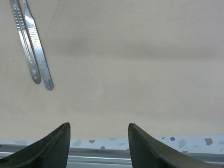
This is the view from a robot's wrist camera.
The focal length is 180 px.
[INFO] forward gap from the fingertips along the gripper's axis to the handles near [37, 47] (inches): 4.4
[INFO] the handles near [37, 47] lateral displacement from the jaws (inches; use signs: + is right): -2.9
